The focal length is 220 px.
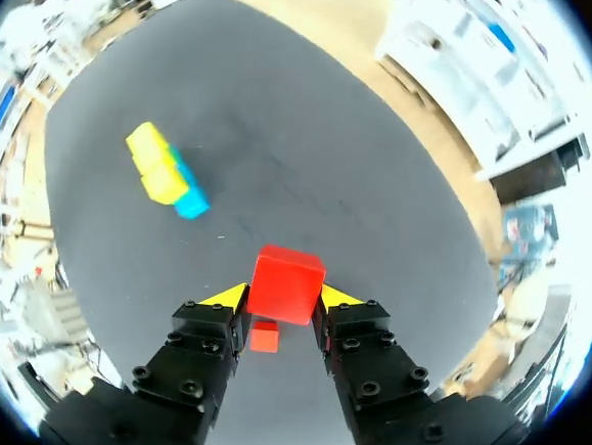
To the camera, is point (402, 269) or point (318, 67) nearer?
point (402, 269)

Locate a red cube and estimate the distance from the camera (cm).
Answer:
(284, 285), 9.3 cm

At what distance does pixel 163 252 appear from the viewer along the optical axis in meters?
0.257

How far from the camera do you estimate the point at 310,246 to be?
27.0cm

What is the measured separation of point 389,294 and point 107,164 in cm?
50.0

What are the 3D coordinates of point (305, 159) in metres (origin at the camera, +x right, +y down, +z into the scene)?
(0.013, -0.085, 0.282)

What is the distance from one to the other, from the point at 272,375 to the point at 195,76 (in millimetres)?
499

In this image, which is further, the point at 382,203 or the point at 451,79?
the point at 451,79

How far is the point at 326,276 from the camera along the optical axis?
26.7cm

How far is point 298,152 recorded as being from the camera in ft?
0.927

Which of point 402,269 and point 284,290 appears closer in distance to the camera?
point 284,290

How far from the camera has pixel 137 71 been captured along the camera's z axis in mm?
285

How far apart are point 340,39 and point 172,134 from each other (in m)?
1.579

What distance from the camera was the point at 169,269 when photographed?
0.836 feet

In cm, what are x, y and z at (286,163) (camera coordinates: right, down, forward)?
(-1.2, -7.9, 28.0)

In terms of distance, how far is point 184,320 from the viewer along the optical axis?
0.069m

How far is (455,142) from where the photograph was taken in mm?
1097

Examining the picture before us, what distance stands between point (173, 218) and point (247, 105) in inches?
7.79
